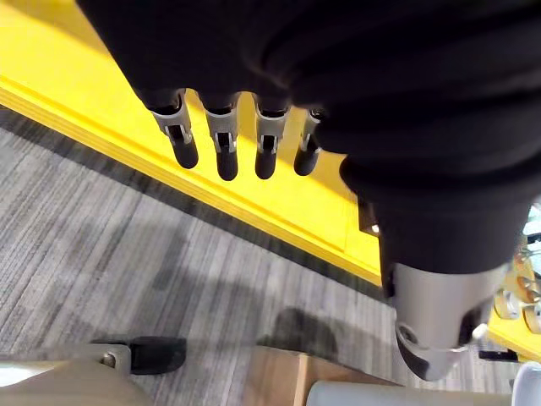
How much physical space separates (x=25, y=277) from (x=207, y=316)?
33.0cm

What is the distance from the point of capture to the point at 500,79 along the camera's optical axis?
0.133 feet

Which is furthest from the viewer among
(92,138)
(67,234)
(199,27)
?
(67,234)

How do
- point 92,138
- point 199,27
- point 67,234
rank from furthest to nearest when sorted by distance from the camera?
1. point 67,234
2. point 92,138
3. point 199,27

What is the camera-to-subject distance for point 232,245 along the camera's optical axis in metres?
0.633

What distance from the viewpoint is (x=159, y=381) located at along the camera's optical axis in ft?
1.580

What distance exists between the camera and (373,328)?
0.746m

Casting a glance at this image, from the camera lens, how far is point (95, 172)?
55.5cm

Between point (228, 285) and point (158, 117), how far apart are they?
0.523 meters

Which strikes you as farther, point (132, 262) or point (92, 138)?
point (132, 262)

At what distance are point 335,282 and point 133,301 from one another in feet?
1.663

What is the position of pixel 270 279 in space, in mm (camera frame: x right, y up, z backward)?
(-14, -171, -647)

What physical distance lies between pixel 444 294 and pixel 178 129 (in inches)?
5.20

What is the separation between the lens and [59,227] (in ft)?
1.634

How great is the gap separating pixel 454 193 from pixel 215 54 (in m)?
0.066

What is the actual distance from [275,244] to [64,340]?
456mm

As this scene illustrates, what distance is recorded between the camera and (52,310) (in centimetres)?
45.2

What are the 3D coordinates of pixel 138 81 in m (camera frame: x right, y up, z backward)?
(-0.043, 0.041, -0.081)

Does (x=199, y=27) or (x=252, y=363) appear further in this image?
(x=252, y=363)

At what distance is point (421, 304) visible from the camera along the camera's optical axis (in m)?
0.068

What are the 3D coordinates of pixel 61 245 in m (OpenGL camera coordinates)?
(-0.405, -0.064, -0.490)

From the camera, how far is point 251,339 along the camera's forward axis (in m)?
0.573

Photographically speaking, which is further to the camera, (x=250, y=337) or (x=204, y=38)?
(x=250, y=337)
